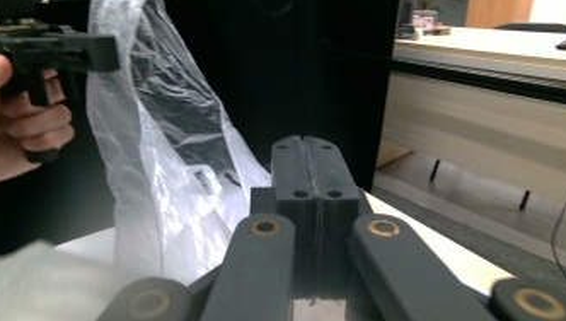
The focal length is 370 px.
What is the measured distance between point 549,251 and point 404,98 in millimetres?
852

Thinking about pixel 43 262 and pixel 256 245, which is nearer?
pixel 256 245

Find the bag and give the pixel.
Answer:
(164,137)

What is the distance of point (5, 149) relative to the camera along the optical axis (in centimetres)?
28.8

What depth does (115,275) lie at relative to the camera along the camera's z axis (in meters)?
0.49

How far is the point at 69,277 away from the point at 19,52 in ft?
1.22

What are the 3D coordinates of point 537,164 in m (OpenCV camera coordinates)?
(0.925, 0.015, 1.376)

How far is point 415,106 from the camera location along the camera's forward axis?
170.8cm

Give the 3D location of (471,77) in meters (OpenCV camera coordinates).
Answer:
(0.552, -0.243, 1.095)

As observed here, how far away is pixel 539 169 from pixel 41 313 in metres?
1.55

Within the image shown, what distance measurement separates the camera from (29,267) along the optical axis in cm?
51.3

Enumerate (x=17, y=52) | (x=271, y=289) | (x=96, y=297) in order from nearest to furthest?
(x=271, y=289)
(x=17, y=52)
(x=96, y=297)

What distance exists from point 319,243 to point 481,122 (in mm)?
1625

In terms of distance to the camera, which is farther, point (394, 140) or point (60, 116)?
point (394, 140)

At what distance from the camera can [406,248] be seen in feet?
0.21

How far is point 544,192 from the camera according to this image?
1.39m

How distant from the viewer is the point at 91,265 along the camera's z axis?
0.52 meters

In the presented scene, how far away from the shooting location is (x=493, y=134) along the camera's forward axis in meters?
1.47
